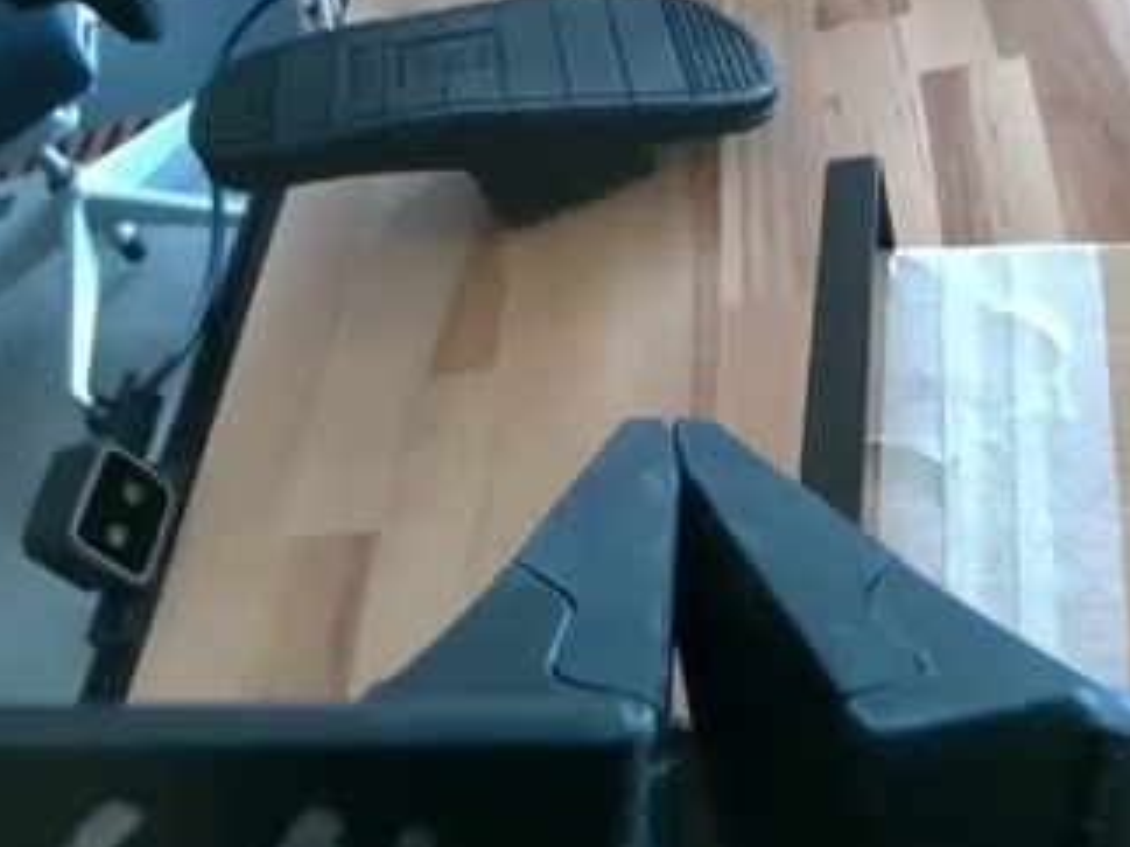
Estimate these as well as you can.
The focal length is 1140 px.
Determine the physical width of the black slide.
Approximately 9.6 centimetres
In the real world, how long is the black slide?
Approximately 24.3 centimetres
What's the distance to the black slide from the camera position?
Approximately 47.1 centimetres
